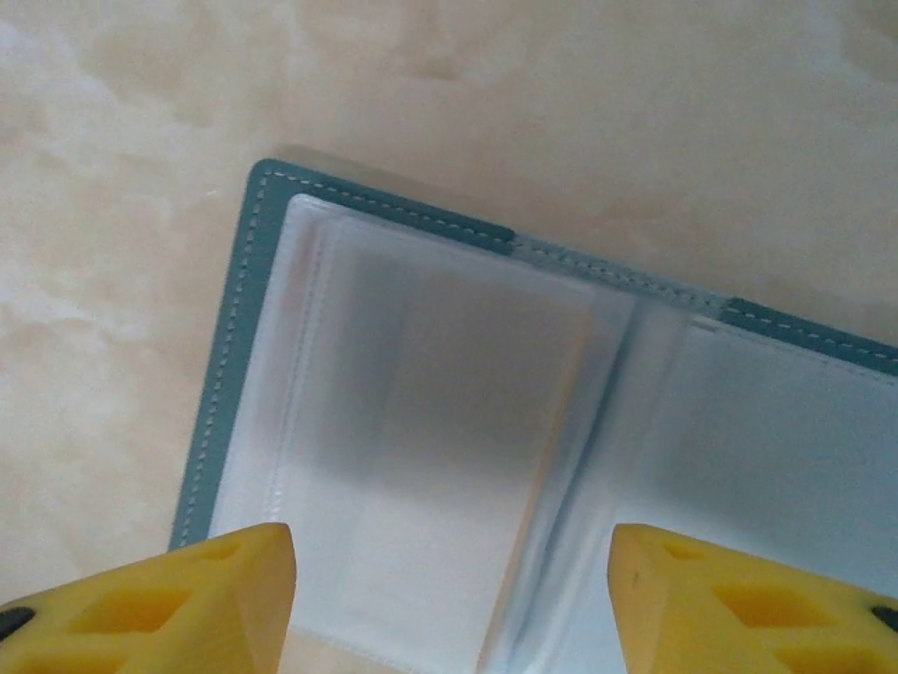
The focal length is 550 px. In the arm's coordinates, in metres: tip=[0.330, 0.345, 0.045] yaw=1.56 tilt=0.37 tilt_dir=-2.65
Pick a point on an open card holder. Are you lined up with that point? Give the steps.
Open card holder: at (423, 407)
Where the gripper would land: (477, 480)
Offset right in the picture ≈ -0.013 m
Offset up in the picture ≈ 0.016 m
Picture right, in the arm's axes = (cos(yaw), sin(yaw)) = (cos(1.56), sin(1.56)) = (0.011, 1.000)
Picture up, in the arm's axes = (-sin(yaw), cos(yaw)) = (-1.000, 0.011)
Move = offset right * picture right + offset up * picture up = -0.013 * (0.011, 1.000) + 0.016 * (-1.000, 0.011) = (-0.016, -0.013) m
Goal = tip + move = (0.330, 0.345) + (-0.016, -0.013) = (0.314, 0.332) m
Distance to move = sqrt((-0.016)^2 + (-0.013)^2) = 0.021 m
Lined up (within 0.02 m)? 0.021 >= 0.02, so no
